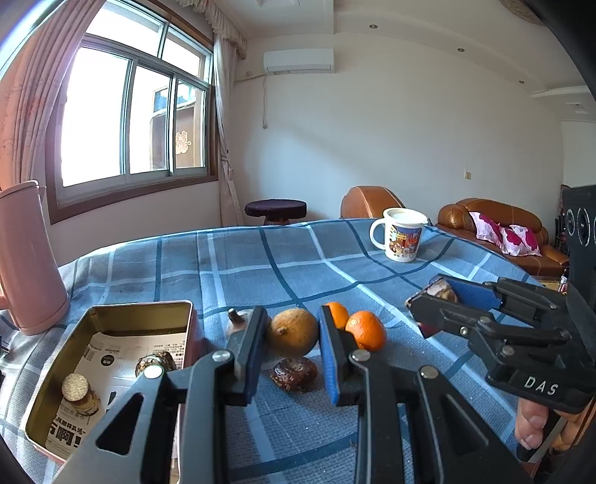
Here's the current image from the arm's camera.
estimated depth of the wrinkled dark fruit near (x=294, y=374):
17.0 centimetres
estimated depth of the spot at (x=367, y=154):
223.7 centimetres
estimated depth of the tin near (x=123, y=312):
20.9 centimetres
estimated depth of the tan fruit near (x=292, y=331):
10.1 centimetres
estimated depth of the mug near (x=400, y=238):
42.6 centimetres
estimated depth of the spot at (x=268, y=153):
239.1 centimetres
